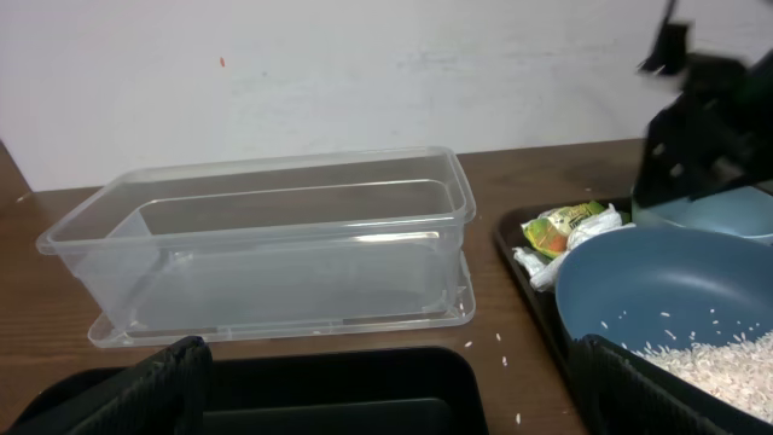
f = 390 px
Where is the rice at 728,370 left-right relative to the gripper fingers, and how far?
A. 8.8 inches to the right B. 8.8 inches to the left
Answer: A
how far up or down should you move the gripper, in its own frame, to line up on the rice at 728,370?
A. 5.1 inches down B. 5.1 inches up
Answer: A
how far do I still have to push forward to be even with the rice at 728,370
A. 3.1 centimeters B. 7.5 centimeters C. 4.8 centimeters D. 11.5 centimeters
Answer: D
